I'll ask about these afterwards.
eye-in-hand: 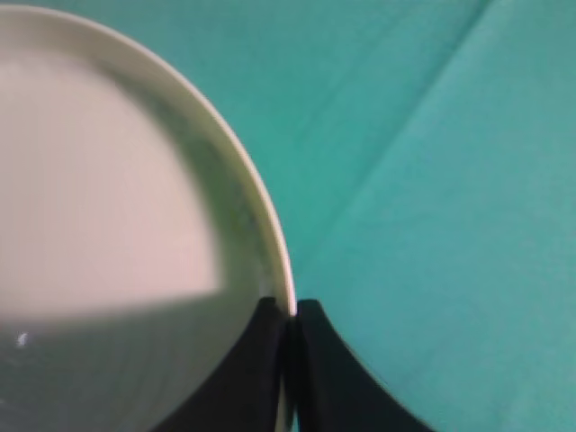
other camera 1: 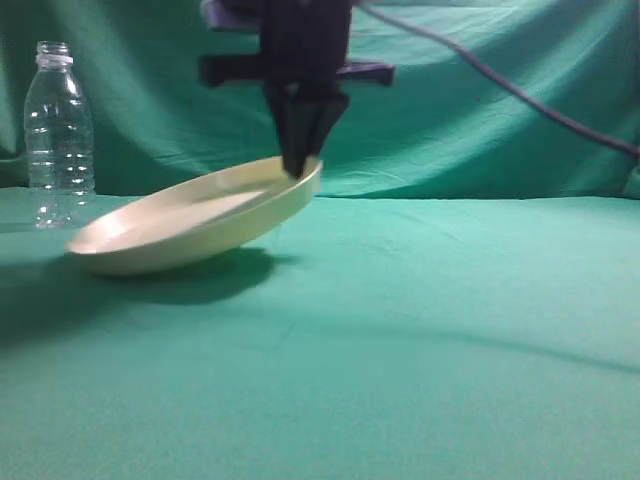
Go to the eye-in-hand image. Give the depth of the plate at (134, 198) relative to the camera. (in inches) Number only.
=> 5.1
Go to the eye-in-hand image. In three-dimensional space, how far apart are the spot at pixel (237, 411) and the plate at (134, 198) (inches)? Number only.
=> 3.2
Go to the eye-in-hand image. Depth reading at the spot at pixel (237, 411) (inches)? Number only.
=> 2.6
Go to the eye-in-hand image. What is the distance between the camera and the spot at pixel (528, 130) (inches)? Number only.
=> 7.3
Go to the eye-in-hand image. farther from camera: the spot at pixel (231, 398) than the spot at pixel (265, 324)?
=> no
